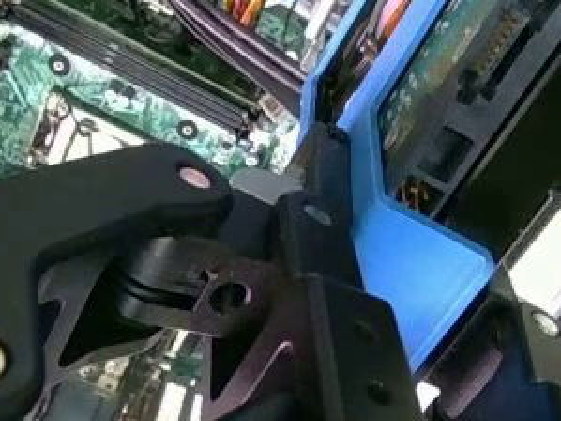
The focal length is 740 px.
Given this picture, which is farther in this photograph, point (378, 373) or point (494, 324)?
point (494, 324)

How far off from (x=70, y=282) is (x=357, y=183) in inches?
2.41

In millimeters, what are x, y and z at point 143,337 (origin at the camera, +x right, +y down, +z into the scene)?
(-20, 18, 109)

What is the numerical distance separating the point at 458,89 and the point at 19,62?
1.092 ft

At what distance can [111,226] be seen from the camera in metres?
0.094

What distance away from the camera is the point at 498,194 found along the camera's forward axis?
132 mm

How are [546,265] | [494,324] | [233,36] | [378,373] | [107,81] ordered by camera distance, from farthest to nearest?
[546,265]
[107,81]
[233,36]
[494,324]
[378,373]

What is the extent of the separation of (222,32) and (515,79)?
0.216m

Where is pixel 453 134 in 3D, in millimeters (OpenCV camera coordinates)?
(30, -13, 129)

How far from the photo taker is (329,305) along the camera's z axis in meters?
0.092

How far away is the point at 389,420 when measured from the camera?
0.078 meters

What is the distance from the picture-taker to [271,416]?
0.266ft

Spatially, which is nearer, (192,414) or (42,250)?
(42,250)

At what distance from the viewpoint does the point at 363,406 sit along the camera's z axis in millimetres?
78

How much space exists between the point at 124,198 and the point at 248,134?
31.0cm

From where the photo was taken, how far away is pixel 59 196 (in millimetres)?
95

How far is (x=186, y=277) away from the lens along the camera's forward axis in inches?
4.34

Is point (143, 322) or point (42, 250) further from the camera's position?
point (143, 322)

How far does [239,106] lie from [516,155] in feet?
0.924

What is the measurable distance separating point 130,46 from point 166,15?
0.030 m

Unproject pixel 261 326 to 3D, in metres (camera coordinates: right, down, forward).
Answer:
(-0.003, 0.017, 0.111)

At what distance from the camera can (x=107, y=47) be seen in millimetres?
392

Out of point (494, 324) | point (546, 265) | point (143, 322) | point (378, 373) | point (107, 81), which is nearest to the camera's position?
point (378, 373)
